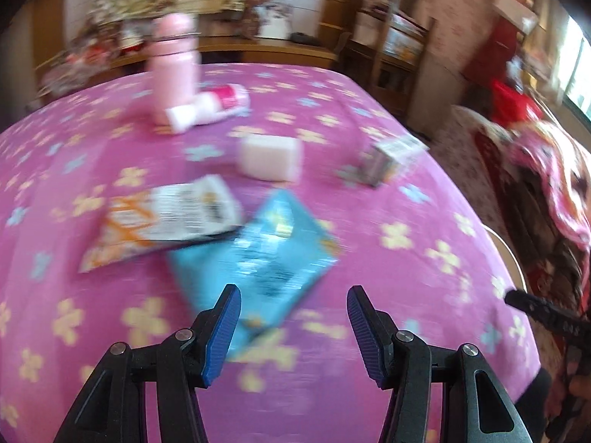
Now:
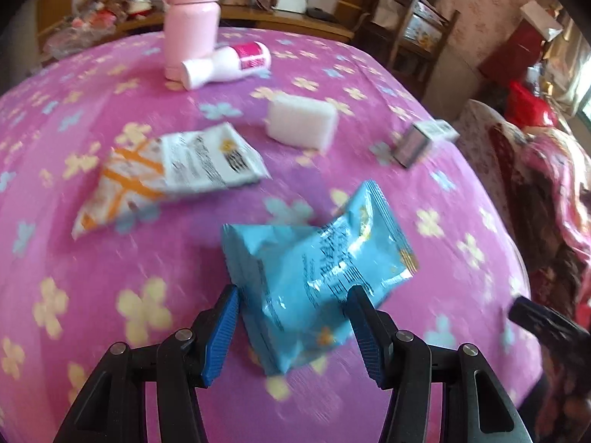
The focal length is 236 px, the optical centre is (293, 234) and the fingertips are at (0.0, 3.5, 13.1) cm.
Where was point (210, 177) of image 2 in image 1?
[195, 228]
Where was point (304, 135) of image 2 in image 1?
[272, 170]
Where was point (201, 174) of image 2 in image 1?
[188, 225]
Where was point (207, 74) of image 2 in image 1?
[190, 119]
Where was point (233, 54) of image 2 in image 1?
[211, 98]
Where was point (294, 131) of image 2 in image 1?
[263, 167]
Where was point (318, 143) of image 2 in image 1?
[285, 176]
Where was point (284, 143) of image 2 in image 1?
[258, 178]
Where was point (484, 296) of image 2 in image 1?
[460, 299]
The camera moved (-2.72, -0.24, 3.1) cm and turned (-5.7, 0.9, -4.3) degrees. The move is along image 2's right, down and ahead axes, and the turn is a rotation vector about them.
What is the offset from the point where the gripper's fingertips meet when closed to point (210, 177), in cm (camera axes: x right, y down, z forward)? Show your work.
Same point in image 1: (195, 228)
Lens distortion: too large to triangulate
Depth by eye: about 13.9 cm
Right of the camera: about -5.2 cm
Down from the camera: about -3.6 cm
From the fingertips = (right, down, depth) - fingertips = (-5.2, -3.6, 13.9) - (0.0, 3.5, 13.1) = (-5.2, -7.1, 0.8) cm
Would closing now pinch that exact spot? no
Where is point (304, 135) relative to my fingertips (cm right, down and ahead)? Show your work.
Same point in image 1: (272, 170)
Lens distortion: small
With the camera's turn undone = (272, 170) rotated by (5.7, -0.9, 4.3) degrees = (273, 142)
Shift in x = 273 - 304 = -31 px
Pixels from centre = 273 - 293 = -20 px
Depth = (focal length * move right - pixels from centre * move ahead) / shift = (236 * (-2.72) - (-20) * 3.1) / (-31) = (-641.92 - (-62)) / (-31) = -579.92 / (-31) = 18.7 cm
Right of the camera: about 0.9 cm
Down from the camera: about -8.4 cm
From the fingertips = (right, down, depth) - fingertips = (0.9, -8.4, 18.7) - (0.0, 3.5, 13.1) = (0.9, -11.9, 5.6) cm
Would closing now pinch that exact spot? no
